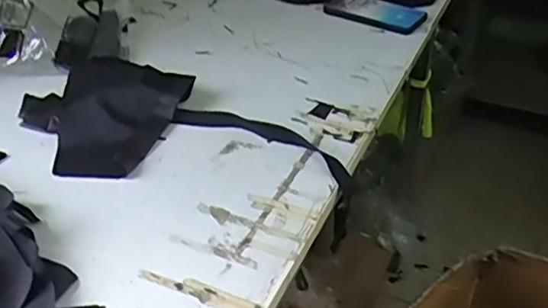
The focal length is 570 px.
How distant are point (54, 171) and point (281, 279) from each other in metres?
0.30

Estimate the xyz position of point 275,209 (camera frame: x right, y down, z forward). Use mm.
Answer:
(2, 59, 607)

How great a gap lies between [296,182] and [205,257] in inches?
5.69

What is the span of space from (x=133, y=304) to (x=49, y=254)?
0.371 ft

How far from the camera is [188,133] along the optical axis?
710 mm

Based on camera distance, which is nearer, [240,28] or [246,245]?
[246,245]

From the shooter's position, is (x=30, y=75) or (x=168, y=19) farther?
(x=168, y=19)

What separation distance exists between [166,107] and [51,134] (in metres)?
0.14

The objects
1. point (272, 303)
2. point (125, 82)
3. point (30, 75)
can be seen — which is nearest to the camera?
point (272, 303)

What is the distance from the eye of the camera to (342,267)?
1.25 metres

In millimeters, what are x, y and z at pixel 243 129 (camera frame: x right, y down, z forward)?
(-37, -31, 710)

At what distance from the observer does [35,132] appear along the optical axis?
0.72m

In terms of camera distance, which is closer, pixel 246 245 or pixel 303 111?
pixel 246 245

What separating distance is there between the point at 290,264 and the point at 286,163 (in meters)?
0.15

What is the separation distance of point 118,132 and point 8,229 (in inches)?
7.49

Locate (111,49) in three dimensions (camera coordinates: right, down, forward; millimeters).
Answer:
(-236, -152, 834)

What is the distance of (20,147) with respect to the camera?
0.70m

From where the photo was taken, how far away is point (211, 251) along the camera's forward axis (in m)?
0.56

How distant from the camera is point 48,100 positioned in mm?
758

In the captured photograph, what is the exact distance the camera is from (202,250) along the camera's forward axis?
22.27 inches

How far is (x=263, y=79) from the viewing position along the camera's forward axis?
818mm

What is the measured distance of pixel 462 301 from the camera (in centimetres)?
97.8

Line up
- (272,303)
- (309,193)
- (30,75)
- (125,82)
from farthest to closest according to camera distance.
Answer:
(30,75)
(125,82)
(309,193)
(272,303)
